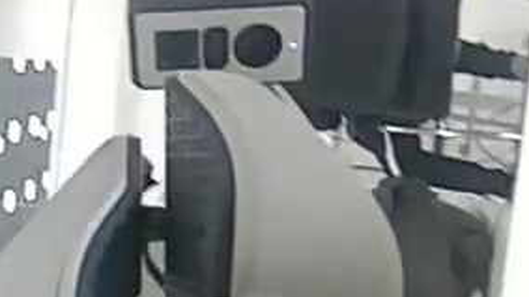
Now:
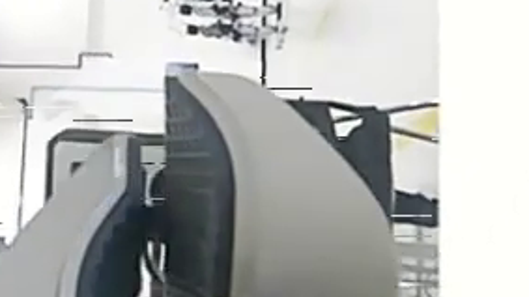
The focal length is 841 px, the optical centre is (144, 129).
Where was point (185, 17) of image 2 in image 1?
out of view
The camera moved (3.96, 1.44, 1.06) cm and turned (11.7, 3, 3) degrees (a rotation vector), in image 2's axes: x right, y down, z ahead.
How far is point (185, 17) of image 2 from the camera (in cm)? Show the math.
In image 1: out of view, so can't triangulate
Estimated depth: about 681.2 cm
